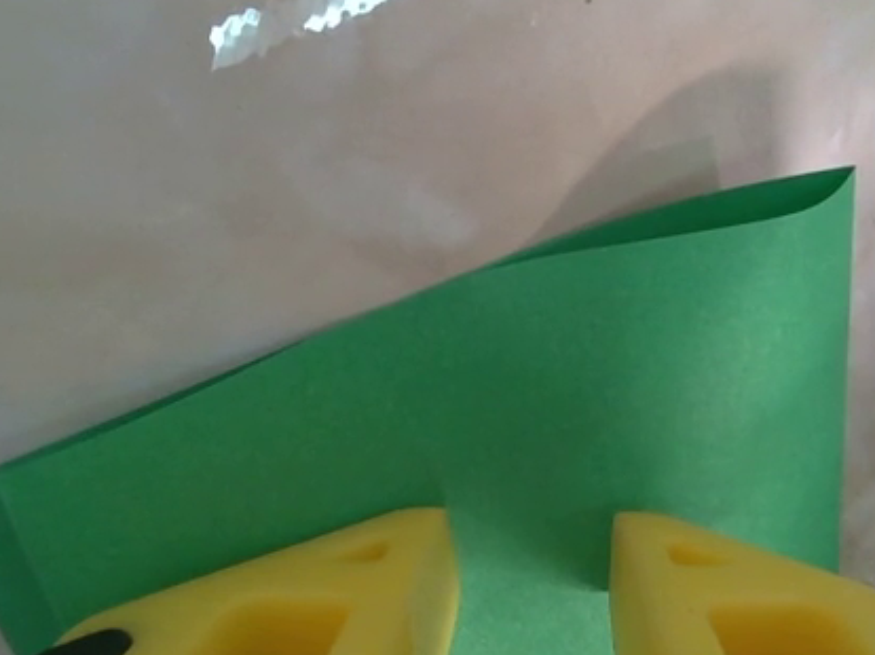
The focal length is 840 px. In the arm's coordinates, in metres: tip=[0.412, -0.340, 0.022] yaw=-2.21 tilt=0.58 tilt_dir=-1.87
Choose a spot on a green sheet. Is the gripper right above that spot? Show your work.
Green sheet: pixel (649, 360)
Where the gripper would land: (528, 549)
Offset right in the image ≈ 0.014 m
Offset up in the image ≈ 0.022 m
Image right, in the arm's axes = (cos(yaw), sin(yaw)) = (cos(-2.21), sin(-2.21)) = (-0.597, -0.803)
Image up, in the arm's axes = (-sin(yaw), cos(yaw)) = (0.803, -0.597)
Move = offset right × image right + offset up × image up = 0.014 × (-0.597, -0.803) + 0.022 × (0.803, -0.597) = (0.009, -0.024) m
Target = tip + move = (0.412, -0.340) + (0.009, -0.024) = (0.421, -0.364) m
Distance to move = √(0.009² + (-0.024)²) = 0.026 m
Lined up (within 0.02 m)? 0.026 ≥ 0.02, so no
